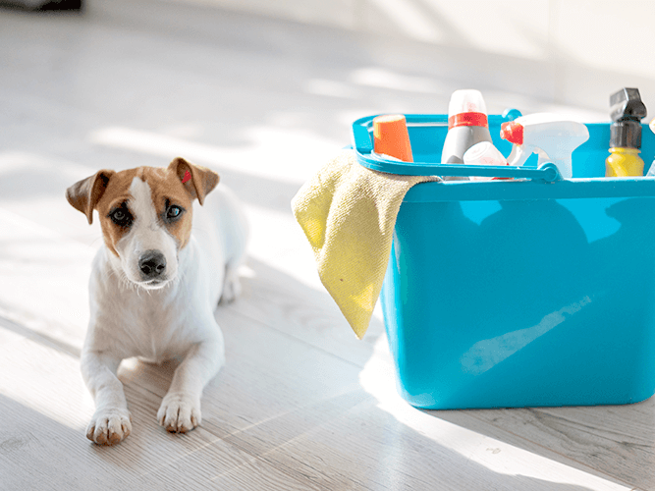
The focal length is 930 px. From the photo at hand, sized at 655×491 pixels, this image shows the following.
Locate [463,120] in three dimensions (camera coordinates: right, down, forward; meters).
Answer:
(0.16, -0.14, 1.06)

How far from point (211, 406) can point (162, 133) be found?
1.28 m

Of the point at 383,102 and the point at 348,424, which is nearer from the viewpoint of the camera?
the point at 348,424

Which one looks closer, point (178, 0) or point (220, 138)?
point (220, 138)

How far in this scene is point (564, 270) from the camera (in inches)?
39.9

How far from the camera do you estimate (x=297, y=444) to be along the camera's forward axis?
1.06 m

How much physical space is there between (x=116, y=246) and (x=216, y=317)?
0.30 meters

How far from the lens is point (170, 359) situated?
1.25 meters

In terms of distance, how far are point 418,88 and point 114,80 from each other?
0.93 metres

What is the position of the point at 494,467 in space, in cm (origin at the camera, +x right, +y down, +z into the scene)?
(18, 24, 100)

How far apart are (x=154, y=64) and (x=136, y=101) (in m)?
0.51

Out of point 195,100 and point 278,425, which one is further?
point 195,100

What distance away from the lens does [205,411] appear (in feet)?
3.69

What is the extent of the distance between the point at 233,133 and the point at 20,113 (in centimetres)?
62

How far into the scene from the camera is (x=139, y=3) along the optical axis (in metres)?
3.78

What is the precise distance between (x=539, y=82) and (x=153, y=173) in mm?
1673

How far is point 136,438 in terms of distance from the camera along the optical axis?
42.3 inches

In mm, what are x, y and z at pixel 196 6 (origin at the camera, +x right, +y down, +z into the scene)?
(-501, -918, 3577)

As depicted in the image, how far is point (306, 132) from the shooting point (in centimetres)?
229

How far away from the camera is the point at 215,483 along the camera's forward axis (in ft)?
3.26

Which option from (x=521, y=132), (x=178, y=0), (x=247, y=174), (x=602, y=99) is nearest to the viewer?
(x=521, y=132)

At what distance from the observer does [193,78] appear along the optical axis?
9.46 ft

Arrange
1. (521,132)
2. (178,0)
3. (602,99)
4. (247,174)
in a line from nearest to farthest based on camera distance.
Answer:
(521,132) < (247,174) < (602,99) < (178,0)
